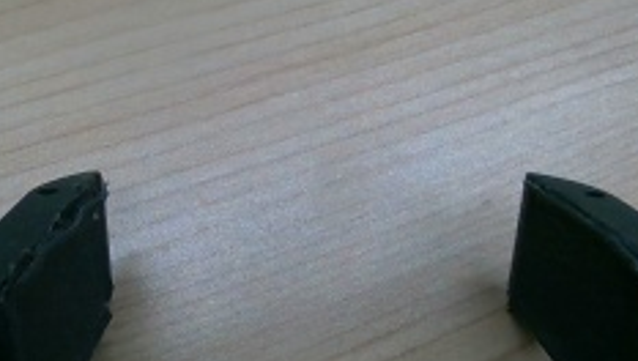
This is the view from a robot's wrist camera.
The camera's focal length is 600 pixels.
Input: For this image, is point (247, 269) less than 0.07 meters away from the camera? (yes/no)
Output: No.
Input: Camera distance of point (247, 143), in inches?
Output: 4.7 inches.
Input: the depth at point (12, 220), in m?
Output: 0.071 meters.
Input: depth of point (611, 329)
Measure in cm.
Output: 7.6 centimeters.
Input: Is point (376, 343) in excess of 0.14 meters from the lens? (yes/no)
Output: No.
